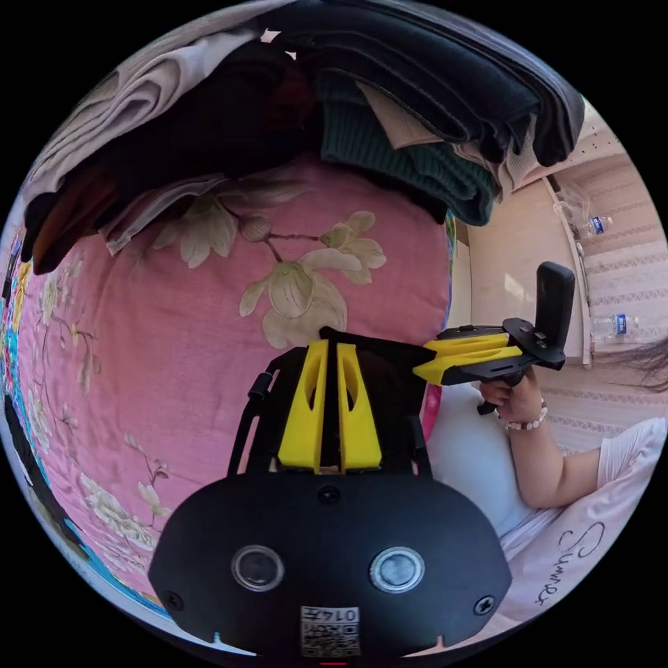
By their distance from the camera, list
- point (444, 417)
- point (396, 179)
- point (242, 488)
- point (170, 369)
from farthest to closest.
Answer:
1. point (444, 417)
2. point (396, 179)
3. point (170, 369)
4. point (242, 488)

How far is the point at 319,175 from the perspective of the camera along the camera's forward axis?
0.207m

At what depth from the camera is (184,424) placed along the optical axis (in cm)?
16.3

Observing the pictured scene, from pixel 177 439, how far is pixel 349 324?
0.238m

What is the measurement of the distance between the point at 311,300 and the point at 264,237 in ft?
0.295

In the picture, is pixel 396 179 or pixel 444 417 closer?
pixel 396 179

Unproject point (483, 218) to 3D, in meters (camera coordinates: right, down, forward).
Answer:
(0.216, -0.180, 0.204)

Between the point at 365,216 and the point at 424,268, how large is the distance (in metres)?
0.105

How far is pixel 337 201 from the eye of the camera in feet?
0.695

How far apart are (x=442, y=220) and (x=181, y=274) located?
0.367 meters

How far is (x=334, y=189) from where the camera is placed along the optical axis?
0.693 feet

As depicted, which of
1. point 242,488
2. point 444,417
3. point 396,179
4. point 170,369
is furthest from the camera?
point 444,417

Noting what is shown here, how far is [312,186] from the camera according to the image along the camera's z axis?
0.204 m

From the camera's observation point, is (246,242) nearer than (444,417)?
Yes

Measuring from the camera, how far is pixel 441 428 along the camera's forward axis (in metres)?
0.303

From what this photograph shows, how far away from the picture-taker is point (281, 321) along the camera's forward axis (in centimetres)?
19.8

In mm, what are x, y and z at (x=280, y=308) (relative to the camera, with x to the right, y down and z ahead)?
(-58, -34, 198)

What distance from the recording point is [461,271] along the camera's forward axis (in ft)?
3.804

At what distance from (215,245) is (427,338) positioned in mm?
286

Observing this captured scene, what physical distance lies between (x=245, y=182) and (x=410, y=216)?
228 mm

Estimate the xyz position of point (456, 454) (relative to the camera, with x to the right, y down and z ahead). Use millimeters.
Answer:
(213, 198, 272)

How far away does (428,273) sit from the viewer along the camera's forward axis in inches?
9.63
